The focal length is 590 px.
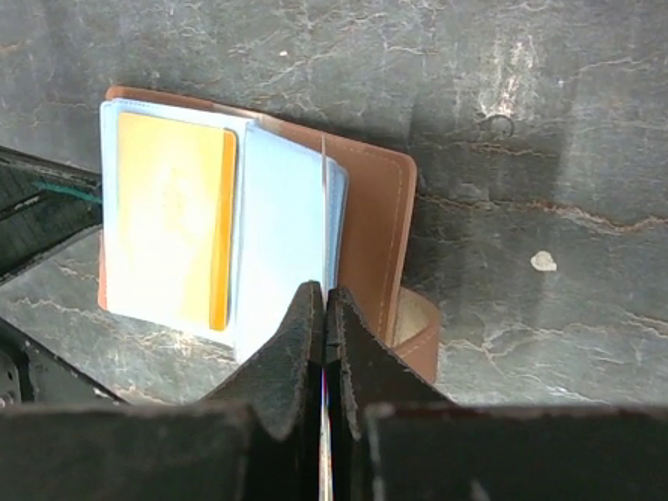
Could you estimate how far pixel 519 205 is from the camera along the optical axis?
17.1cm

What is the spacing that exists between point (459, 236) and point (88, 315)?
234mm

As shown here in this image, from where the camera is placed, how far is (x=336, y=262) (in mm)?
185

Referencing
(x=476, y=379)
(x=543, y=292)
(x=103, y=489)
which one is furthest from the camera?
(x=476, y=379)

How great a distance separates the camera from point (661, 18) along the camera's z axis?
139mm

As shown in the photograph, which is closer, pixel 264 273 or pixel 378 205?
pixel 378 205

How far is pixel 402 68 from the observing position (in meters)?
0.18

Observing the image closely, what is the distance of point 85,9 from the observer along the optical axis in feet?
0.87

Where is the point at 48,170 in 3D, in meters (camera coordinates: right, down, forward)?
(-0.118, -0.033, 0.242)

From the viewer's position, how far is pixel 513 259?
0.18 m

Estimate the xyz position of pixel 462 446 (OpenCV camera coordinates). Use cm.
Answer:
(0.7, 1.1, 3.3)

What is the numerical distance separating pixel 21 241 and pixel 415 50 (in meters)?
0.18

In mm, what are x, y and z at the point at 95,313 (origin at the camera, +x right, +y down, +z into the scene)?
(-132, 35, 327)

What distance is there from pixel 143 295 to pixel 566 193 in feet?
0.58

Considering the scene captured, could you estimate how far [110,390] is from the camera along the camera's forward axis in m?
0.34

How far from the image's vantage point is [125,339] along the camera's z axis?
31.6 centimetres

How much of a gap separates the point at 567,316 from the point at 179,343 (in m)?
0.18

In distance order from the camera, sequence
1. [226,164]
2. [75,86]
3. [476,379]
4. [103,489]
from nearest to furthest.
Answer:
[103,489] → [476,379] → [226,164] → [75,86]

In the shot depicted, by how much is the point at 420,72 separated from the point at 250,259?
94 mm

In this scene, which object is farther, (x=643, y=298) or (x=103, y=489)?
(x=643, y=298)

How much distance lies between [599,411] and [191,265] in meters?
0.22

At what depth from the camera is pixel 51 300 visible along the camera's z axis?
1.155 ft

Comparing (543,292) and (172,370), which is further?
(172,370)
